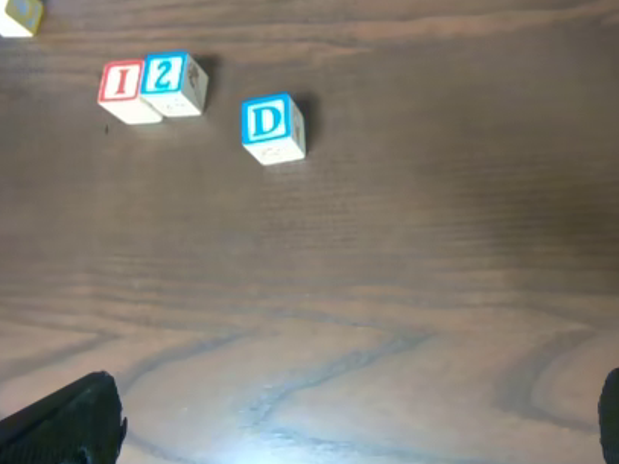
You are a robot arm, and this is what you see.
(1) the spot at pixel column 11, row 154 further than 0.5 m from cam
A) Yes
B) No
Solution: B)
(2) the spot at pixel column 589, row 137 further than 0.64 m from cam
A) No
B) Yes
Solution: A)
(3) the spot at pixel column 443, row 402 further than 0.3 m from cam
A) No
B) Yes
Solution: A)
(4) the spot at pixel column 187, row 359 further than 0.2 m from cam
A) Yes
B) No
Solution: A)
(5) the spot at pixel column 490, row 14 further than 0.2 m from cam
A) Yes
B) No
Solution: A)
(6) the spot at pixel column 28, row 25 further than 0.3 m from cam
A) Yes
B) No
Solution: A)
